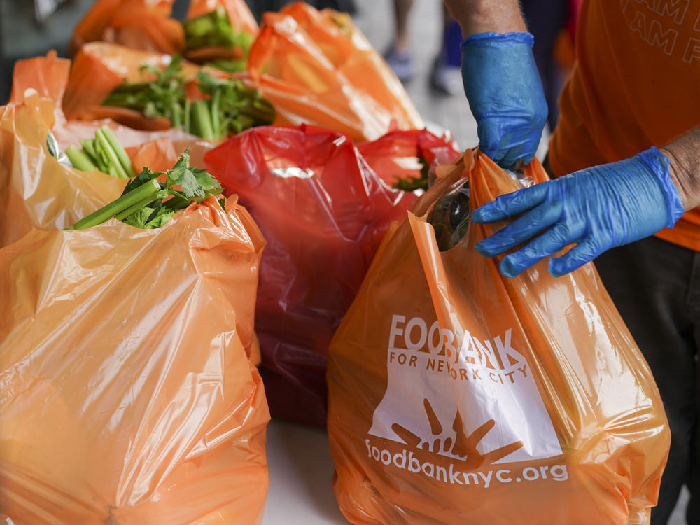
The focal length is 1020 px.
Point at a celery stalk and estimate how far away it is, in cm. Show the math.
Position in the image: (118, 205)
Opposite edges: (66, 229), (159, 183)
Size in the image = √((159 - 66)² + (229 - 183)²) = 104 px
Real size ≈ 10.1 cm
Distance from the camera = focal length × real size / size in the image = 1020 × 10.1 / 104 = 99.1 cm
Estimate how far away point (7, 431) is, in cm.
90.9
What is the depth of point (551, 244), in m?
0.97
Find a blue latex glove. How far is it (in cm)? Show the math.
Position in the image: (582, 213)
Opposite edges: (475, 246), (673, 185)
Size in the image = √((673 - 475)² + (246 - 185)²) = 207 px
Real size ≈ 19.9 cm
Distance from the camera = focal length × real size / size in the image = 1020 × 19.9 / 207 = 98.1 cm
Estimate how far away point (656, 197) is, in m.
0.98
